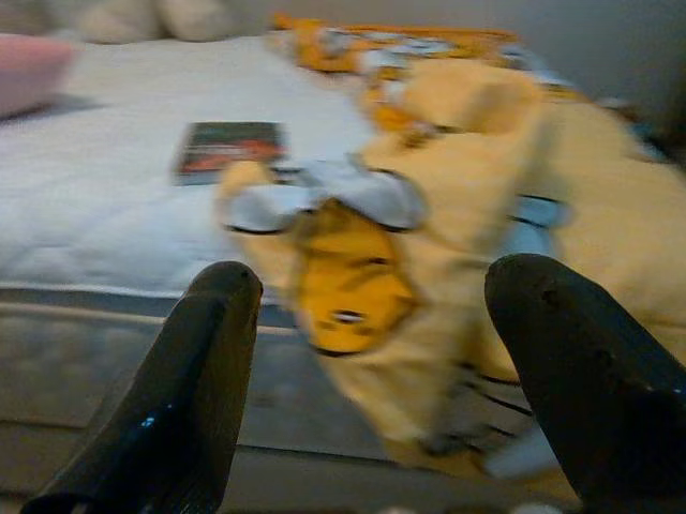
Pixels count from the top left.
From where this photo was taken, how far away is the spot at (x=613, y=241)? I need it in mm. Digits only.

435

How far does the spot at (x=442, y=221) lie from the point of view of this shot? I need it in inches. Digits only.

14.8

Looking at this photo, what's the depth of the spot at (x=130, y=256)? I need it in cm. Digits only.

48.3

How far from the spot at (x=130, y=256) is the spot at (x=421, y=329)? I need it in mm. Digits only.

331

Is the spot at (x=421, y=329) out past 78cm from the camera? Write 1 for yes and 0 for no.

0

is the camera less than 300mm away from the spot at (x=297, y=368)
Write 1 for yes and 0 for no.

0

